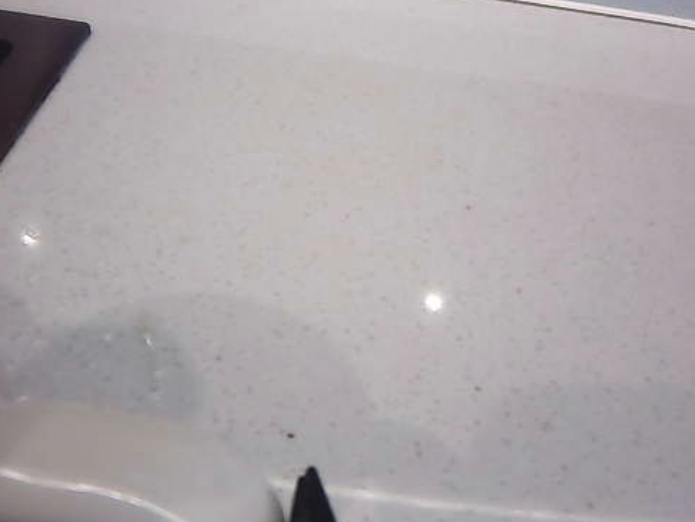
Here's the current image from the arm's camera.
Q: Along the viewing direction, how far away is the spot at x=321, y=243?
A: It's roughly 0.230 meters from the lens.
Q: Range to the spot at x=479, y=175?
A: Its depth is about 0.270 meters.
Q: The spot at x=433, y=481 to the spot at x=479, y=175, how far?
A: Close to 0.137 meters.
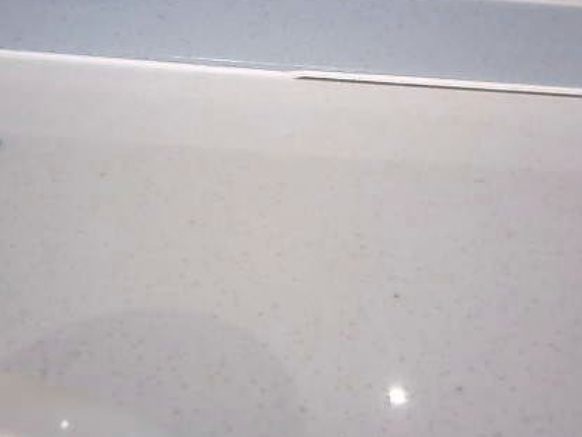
Q: Along the viewing direction, how far away is the spot at x=407, y=194?
A: It's roughly 0.290 meters from the lens.
Q: Range to the spot at x=390, y=290?
A: Its depth is about 0.232 meters.
Q: The spot at x=140, y=391 to the spot at x=352, y=86, how far?
A: Close to 0.251 meters.
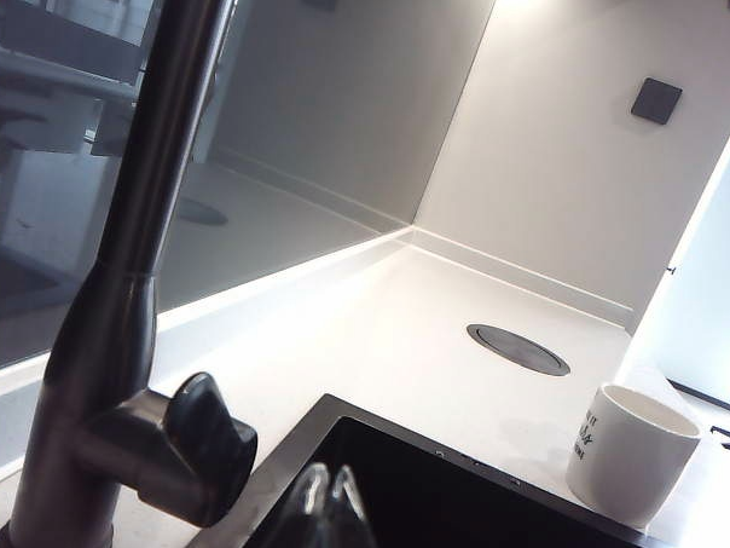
Q: Along the viewing direction, how far away is the spot at x=631, y=184?
A: It's roughly 1.323 meters from the lens.
Q: Range to the spot at x=98, y=195?
A: Its depth is about 0.335 meters.
Q: The spot at x=127, y=15 to the spot at x=631, y=184, how far?
A: Close to 1.286 meters.
